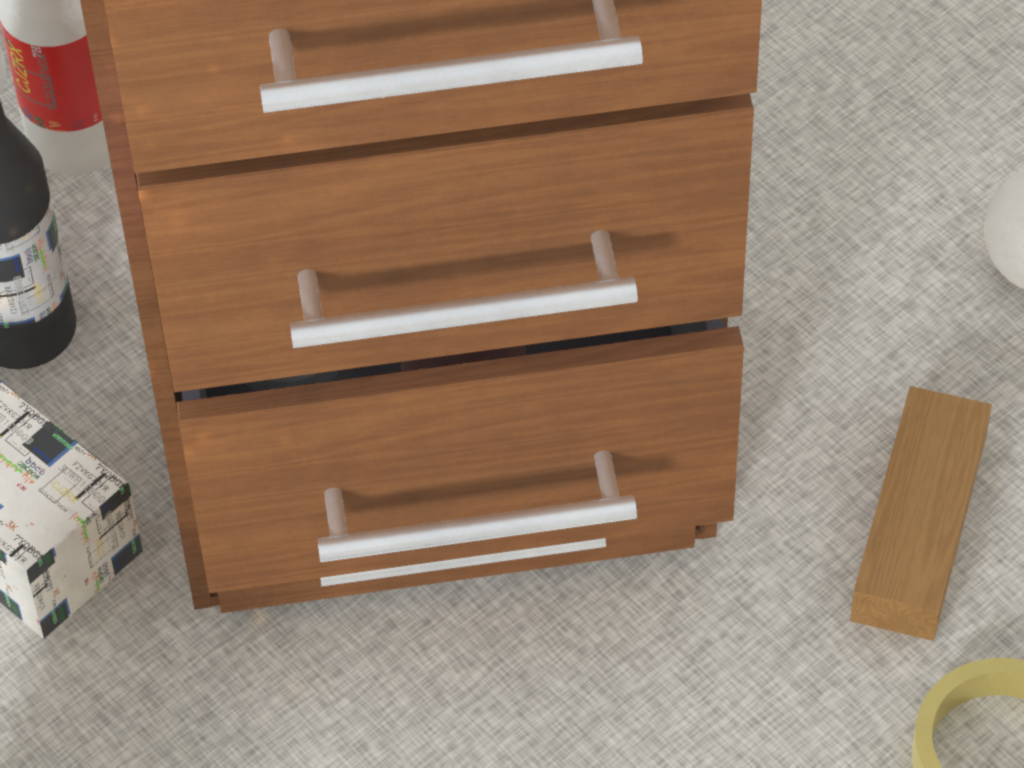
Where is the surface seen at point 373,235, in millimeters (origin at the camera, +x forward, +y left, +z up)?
(1445, 58, 62)

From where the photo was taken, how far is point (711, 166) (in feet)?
4.729

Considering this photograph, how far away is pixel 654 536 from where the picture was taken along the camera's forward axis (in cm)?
182.3

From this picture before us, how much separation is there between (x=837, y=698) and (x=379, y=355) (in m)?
0.402

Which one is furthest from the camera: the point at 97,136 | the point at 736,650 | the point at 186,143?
the point at 97,136

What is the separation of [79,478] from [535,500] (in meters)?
0.299

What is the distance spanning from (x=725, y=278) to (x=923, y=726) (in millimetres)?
354

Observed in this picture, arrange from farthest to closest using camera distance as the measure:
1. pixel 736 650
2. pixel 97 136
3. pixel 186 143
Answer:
pixel 97 136, pixel 736 650, pixel 186 143

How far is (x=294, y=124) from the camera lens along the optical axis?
1.374m

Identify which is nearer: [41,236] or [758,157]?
[41,236]

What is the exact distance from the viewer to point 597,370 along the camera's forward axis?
1.539m

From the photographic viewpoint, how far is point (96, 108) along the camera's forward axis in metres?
1.964

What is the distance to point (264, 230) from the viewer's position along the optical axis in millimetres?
1431

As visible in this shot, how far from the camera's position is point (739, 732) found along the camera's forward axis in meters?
1.788

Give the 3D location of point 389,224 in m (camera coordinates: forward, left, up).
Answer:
(1.441, 0.051, 0.066)

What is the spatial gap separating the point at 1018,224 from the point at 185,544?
1.605 feet

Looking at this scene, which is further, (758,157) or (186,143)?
(758,157)

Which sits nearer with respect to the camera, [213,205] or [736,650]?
[213,205]

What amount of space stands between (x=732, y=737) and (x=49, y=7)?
0.542 meters

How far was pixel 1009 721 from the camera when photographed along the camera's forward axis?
5.867ft

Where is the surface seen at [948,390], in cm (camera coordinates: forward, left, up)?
(190.6, -24.0, -0.4)

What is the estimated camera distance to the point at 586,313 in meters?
1.514

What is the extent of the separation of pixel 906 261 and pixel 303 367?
54.5cm
